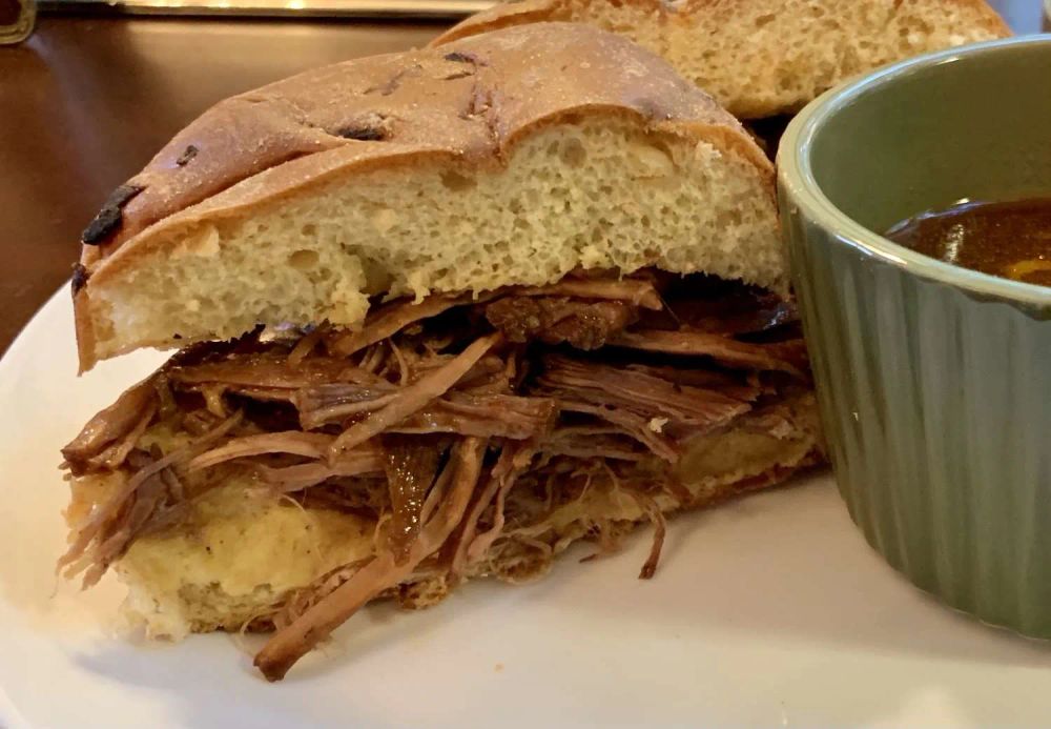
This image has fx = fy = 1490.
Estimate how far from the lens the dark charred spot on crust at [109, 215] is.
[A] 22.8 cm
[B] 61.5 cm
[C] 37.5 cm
[A] 22.8 cm
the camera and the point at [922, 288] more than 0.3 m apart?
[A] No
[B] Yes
[A] No
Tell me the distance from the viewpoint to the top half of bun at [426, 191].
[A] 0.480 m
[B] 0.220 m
[B] 0.220 m
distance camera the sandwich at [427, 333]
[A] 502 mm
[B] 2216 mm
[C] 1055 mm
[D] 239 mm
[D] 239 mm
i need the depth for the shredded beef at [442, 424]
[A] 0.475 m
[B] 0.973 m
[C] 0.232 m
[C] 0.232 m
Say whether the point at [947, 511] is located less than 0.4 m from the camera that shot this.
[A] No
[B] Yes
[B] Yes
